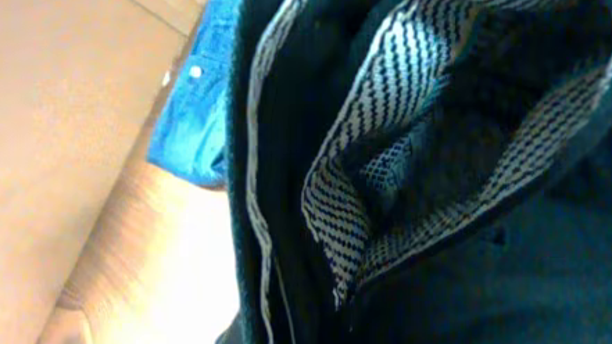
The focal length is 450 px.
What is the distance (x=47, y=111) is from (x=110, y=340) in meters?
0.338

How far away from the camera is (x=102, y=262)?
24.51 inches

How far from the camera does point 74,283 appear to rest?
67.4cm

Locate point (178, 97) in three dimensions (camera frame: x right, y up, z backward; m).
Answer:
(-0.155, 0.090, -0.539)

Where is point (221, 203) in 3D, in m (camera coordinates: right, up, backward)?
(-0.085, -0.031, -0.451)

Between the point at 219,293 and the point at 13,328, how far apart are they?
487mm

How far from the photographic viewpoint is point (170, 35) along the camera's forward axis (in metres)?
0.705

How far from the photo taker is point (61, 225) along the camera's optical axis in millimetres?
683

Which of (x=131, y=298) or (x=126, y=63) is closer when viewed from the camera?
(x=131, y=298)

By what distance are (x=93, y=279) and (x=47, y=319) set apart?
157mm

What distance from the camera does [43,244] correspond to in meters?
0.674

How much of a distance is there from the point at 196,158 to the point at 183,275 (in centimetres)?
11.7

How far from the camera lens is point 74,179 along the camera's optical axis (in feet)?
2.222

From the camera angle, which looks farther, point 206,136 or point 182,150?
point 182,150

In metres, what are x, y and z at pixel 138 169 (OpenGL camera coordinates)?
(-0.250, 0.004, -0.663)

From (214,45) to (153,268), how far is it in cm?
26.7

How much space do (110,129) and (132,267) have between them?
251 millimetres

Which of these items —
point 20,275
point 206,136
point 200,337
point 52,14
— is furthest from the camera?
point 20,275

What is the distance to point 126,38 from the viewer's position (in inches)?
26.36

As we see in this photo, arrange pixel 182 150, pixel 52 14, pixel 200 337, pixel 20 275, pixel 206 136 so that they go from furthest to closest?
1. pixel 20 275
2. pixel 52 14
3. pixel 182 150
4. pixel 206 136
5. pixel 200 337

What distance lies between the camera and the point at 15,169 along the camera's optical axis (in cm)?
62.7

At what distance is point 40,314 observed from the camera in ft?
2.293

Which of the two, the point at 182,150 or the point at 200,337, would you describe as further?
the point at 182,150
